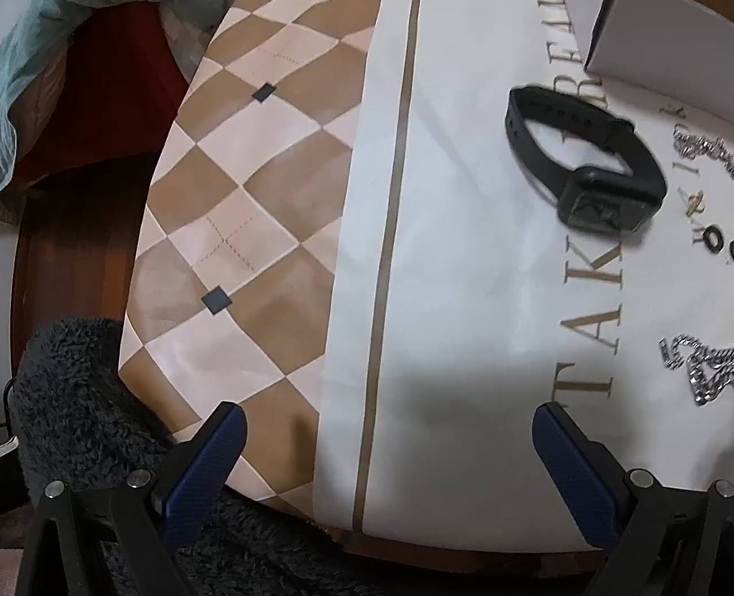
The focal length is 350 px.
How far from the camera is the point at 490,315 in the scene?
13.0 cm

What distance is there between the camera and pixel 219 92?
17.8 cm

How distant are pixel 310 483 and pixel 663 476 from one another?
6.67 inches

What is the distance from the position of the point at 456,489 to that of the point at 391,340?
7.0cm

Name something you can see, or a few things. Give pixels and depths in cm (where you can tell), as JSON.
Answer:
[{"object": "teal blanket", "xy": [72, 2]}, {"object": "white lettered cloth", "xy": [470, 257], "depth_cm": 13.4}, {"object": "brown checked cloth", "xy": [249, 189], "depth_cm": 16.3}, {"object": "grey fuzzy cushion", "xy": [89, 400]}]

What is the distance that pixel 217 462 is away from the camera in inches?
3.40

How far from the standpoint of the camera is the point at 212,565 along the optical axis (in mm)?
115

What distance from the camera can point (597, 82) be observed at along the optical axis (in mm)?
123

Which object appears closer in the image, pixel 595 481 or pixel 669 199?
pixel 595 481

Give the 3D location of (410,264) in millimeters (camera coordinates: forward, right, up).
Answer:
(140, 17, 14)

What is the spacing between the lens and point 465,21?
142mm

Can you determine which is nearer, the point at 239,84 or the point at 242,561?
the point at 242,561

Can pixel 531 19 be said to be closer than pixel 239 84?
Yes

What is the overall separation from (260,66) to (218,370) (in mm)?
177

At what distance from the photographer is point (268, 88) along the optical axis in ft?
0.549

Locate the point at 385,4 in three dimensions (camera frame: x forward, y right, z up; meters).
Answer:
(0.155, 0.008, 0.177)

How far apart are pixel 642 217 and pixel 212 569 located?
240 mm

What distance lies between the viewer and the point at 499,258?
13.1 cm
